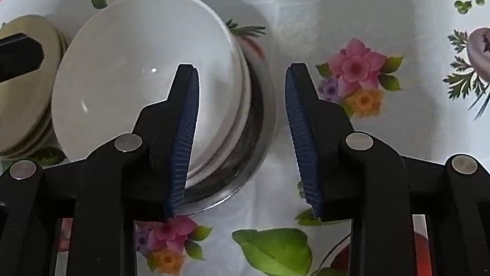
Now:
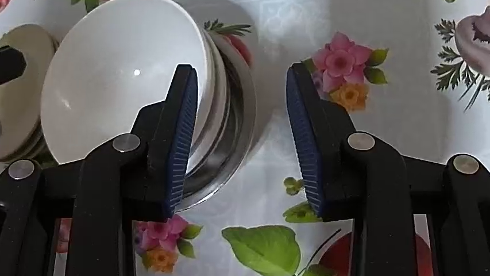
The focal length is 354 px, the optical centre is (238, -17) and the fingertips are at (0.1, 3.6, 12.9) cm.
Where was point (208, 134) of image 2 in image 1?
[232, 136]
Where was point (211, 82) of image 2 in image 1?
[238, 85]
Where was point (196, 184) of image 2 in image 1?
[208, 186]
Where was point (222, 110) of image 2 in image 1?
[245, 113]
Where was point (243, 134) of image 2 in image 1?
[261, 138]
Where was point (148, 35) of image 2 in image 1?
[168, 33]
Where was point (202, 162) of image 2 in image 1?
[219, 166]
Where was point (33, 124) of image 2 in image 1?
[35, 119]
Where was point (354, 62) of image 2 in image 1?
[369, 68]
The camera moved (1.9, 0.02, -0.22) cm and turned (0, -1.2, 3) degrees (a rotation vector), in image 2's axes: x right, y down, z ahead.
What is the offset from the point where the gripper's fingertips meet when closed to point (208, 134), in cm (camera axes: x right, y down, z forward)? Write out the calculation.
Same point in image 1: (232, 136)
Lens distortion: too large to triangulate
Depth ≈ 16.0 cm
Right of the camera ≈ -1.4 cm
Down from the camera ≈ 7.3 cm
From the fingertips = (right, down, depth) − fingertips = (-1.4, 7.3, 16.0) − (0.1, 3.6, 12.9) = (-1.5, 3.7, 3.1) cm
Would the fingertips close on that exact spot? no
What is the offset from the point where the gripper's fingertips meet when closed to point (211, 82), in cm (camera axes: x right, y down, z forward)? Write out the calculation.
Same point in image 1: (238, 85)
Lens distortion: small
Without the rotation = (238, 85) rotated by (0, 1.2, -3) degrees = (251, 85)
Shift in x = 251 − 211 = 40 px
Pixels from centre = 251 − 238 = 13 px
Depth = (focal length × move right − pixels from centre × move ahead) / shift = (354 × 1.9 − 13 × (-0.22)) / 40 = (672.6 − (-2.86)) / 40 = 675.46 / 40 = 16.9 cm
Right of the camera ≈ -1.3 cm
Down from the camera ≈ 4.9 cm
From the fingertips = (right, down, depth) − fingertips = (-1.3, 4.9, 16.9) − (0.1, 3.6, 12.9) = (-1.4, 1.3, 4.0) cm
Would the fingertips close on that exact spot? no
